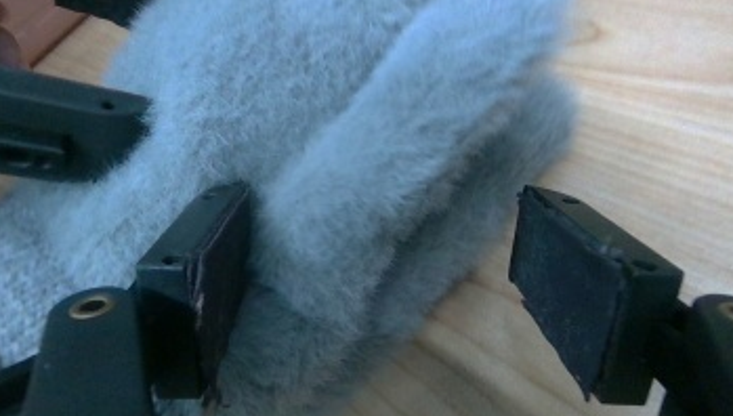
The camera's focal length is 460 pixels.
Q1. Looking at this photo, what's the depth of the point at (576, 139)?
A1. approx. 5.5in

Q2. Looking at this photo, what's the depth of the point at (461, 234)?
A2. approx. 4.0in

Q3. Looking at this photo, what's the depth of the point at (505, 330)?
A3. approx. 4.6in

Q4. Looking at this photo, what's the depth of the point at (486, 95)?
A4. approx. 3.0in

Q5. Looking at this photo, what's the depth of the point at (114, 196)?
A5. approx. 3.5in

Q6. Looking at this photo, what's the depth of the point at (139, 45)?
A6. approx. 4.7in

